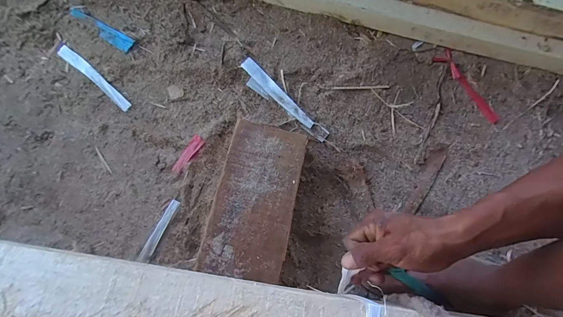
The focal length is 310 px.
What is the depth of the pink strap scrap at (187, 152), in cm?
54.7
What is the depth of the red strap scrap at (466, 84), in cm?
65.5
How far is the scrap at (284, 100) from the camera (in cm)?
58.8
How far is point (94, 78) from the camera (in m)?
0.57
